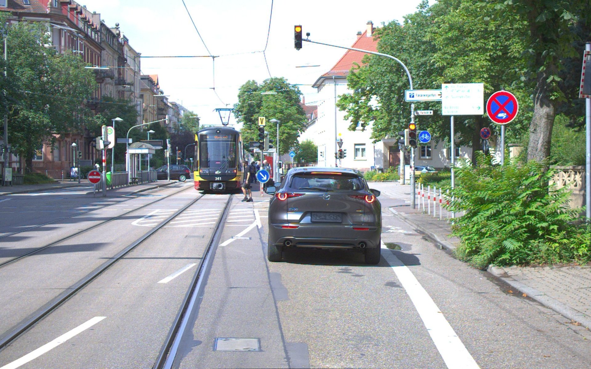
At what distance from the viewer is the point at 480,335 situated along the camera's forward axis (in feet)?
33.0

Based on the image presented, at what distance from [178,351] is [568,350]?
3.42 meters

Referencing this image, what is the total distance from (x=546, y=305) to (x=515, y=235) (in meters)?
3.88

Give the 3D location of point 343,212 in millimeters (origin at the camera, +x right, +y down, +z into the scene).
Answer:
(765, 471, 16001)

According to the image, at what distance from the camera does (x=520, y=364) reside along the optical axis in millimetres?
8608

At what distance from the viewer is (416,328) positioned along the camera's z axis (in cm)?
1017

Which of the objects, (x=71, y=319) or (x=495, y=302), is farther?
(x=495, y=302)

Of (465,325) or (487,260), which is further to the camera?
(487,260)

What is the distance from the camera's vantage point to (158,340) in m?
9.08

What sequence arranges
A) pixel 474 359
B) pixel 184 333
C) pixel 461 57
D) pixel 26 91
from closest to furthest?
pixel 474 359, pixel 184 333, pixel 461 57, pixel 26 91

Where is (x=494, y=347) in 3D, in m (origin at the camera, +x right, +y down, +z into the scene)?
(1.78, 1.46, 9.33)

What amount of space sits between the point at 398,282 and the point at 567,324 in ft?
12.0

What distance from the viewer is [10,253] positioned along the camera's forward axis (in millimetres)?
18130

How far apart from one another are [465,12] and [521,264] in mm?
31264

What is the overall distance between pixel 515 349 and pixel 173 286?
514 cm

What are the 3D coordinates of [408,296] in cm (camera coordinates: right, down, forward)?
(139, 140, 1280)

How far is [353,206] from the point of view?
630 inches

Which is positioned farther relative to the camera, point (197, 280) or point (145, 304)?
point (197, 280)

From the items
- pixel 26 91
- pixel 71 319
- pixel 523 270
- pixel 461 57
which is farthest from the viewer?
pixel 26 91

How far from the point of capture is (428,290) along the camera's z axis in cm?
1364

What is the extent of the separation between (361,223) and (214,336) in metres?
6.91

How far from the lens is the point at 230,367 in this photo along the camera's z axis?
314 inches

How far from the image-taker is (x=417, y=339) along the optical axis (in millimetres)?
9605
